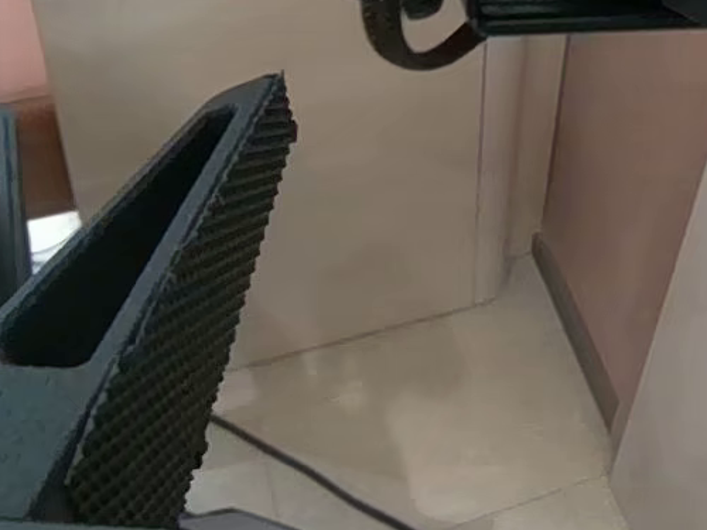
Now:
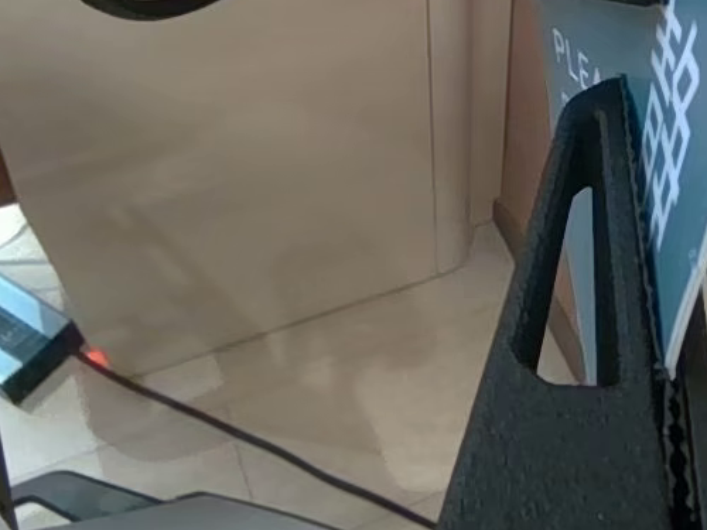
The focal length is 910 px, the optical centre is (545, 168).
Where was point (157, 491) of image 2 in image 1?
[192, 503]
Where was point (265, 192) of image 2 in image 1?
[313, 215]
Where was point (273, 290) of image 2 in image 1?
[313, 310]
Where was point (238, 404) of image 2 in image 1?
[270, 420]
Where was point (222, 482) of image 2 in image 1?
[249, 499]
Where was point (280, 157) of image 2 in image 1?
[331, 182]
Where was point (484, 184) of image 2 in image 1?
[526, 219]
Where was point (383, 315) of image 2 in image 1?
[419, 342]
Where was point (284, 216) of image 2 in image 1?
[330, 239]
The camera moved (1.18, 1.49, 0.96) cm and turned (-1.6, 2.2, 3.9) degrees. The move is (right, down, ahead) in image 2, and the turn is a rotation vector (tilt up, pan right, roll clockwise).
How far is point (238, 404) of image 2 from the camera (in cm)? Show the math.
In image 1: (270, 420)
Lens distortion: small
With the camera's turn undone = (270, 420) rotated by (1.6, -2.2, -3.9) degrees = (251, 415)
Disparity in x = 251 - 238 = 13 px
Pixels from centre = 251 - 545 = -294 px
Depth = (focal length × move right - pixels from centre × move ahead) / disparity = (910 × 1.18 - (-294) × 0.96) / 13 = (1073.8 - (-282.24)) / 13 = 1356.04 / 13 = 104.3 cm
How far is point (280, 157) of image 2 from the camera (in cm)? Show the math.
In image 1: (331, 182)
Lens distortion: small
With the camera's turn undone = (331, 182) rotated by (1.6, -2.2, -3.9) degrees = (294, 172)
Disparity in y = 172 - 157 = 15 px
Pixels from centre = 172 - 168 = 4 px
Depth = (focal length × move down - pixels from centre × move ahead) / disparity = (910 × 1.49 - 4 × 0.96) / 15 = (1355.9 - 3.84) / 15 = 1352.06 / 15 = 90.1 cm
